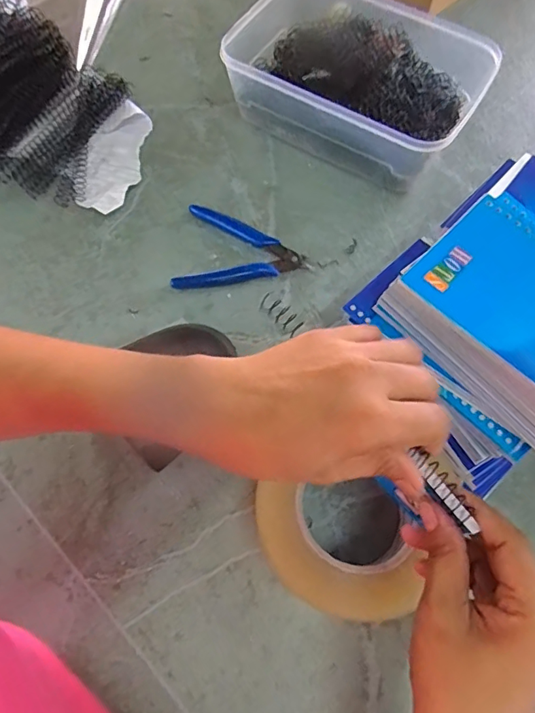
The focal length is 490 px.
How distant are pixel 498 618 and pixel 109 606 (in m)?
0.248

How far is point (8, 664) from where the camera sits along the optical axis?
221 millimetres

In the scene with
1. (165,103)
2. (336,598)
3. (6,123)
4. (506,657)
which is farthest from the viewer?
(165,103)

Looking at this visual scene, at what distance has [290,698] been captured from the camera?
1.031 ft

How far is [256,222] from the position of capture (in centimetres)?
46.8

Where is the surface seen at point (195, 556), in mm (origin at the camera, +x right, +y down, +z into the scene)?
(-51, 141, 347)

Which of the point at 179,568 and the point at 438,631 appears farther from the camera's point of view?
the point at 179,568

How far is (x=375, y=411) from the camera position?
0.203 meters

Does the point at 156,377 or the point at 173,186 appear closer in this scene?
the point at 156,377

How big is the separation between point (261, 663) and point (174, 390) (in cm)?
21.5

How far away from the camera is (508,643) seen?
0.204 metres

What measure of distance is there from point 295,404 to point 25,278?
1.080ft

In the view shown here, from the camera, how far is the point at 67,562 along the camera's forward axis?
346 mm

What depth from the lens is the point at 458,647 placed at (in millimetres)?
215

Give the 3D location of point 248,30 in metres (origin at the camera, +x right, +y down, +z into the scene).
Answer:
(-0.020, -0.342, 0.517)

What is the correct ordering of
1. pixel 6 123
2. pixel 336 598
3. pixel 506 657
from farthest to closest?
1. pixel 6 123
2. pixel 336 598
3. pixel 506 657

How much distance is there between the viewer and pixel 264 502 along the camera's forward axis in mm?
316

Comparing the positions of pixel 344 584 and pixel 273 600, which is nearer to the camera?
pixel 344 584

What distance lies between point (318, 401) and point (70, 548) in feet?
0.805

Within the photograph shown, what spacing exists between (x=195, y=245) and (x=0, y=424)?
0.845ft

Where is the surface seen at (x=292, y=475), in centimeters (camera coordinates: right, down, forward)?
(1.1, 5.2, 21.4)

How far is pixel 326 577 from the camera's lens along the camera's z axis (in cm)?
30.2

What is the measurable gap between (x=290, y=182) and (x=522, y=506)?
0.354 m
